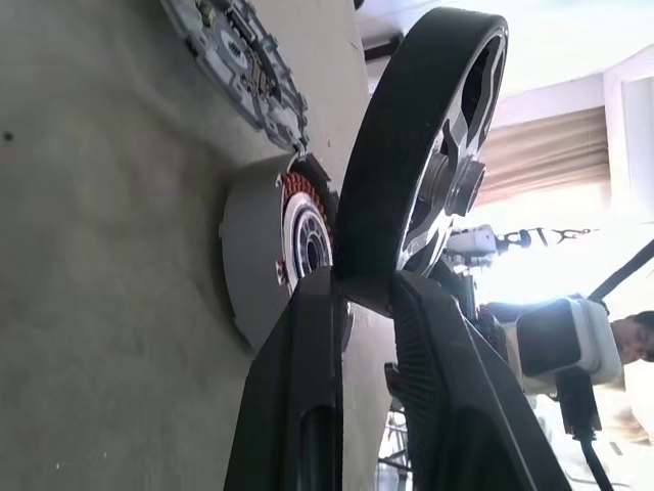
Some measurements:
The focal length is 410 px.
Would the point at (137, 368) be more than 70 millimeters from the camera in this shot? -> yes
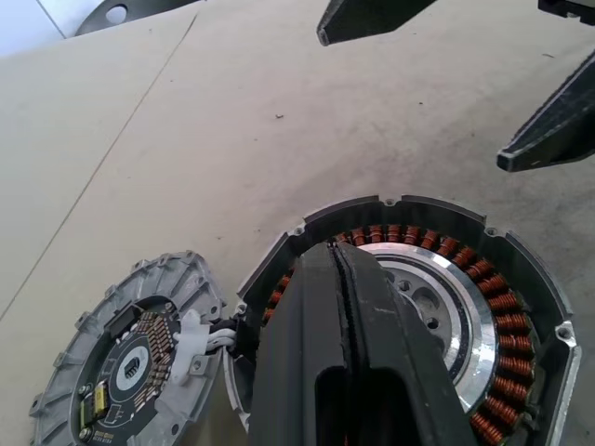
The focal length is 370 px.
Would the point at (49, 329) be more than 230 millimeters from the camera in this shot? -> no
